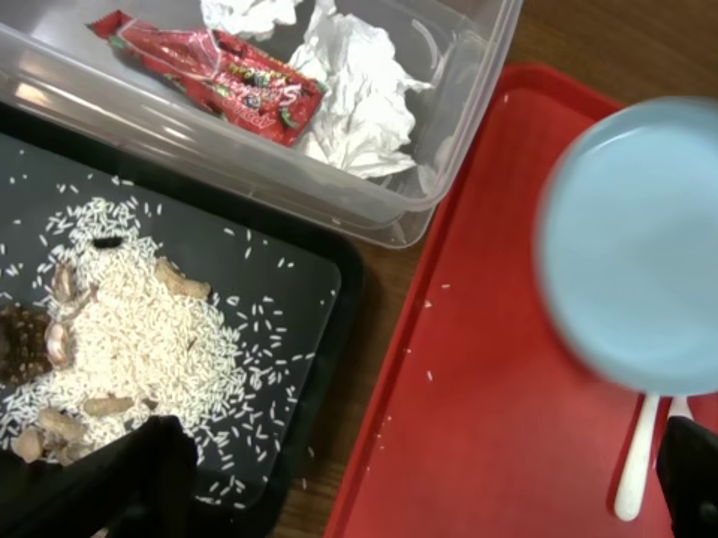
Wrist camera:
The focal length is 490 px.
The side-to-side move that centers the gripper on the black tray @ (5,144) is 25 cm to the left.
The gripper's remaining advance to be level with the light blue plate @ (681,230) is 25 cm.
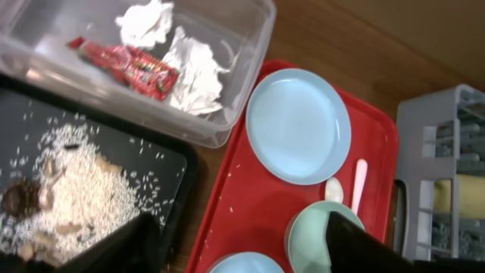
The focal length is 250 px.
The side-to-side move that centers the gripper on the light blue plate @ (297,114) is 9 cm to the right.
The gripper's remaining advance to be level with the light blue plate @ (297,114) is 31 cm.
